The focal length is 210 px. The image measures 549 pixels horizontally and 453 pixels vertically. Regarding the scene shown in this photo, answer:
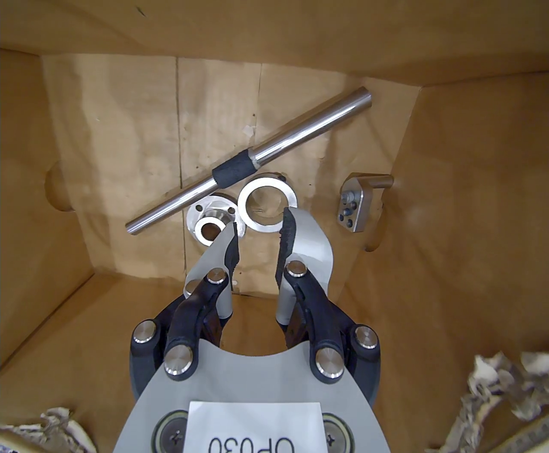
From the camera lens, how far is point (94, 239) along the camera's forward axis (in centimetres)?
20.8

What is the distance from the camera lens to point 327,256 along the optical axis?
9.4cm

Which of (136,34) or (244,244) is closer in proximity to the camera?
(136,34)

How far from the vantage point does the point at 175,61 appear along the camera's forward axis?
13.7 centimetres

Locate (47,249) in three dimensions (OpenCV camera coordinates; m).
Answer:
(-0.193, 0.027, 0.175)

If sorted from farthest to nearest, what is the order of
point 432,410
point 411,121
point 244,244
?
point 244,244
point 411,121
point 432,410

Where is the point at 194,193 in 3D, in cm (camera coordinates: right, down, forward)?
(-5.7, -2.1, 16.8)

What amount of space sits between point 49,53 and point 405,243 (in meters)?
0.289

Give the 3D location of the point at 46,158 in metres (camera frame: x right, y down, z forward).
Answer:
(-0.182, -0.052, 0.163)

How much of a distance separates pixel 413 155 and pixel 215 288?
16.1cm

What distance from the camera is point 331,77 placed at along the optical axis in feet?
0.445

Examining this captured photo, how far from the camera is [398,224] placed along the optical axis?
0.496ft

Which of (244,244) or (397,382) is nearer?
(397,382)

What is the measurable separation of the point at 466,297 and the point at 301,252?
0.084 meters

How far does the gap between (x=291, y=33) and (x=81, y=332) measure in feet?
0.872

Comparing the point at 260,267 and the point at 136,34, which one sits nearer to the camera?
the point at 136,34

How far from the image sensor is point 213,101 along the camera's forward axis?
0.148 m

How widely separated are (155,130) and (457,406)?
0.816 ft

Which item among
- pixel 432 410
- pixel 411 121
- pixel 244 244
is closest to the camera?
pixel 432 410

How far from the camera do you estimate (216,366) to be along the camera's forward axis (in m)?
0.058

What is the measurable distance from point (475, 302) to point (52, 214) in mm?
305

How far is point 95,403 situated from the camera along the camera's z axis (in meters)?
0.131

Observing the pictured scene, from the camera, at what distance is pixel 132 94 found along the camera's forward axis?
0.147 meters
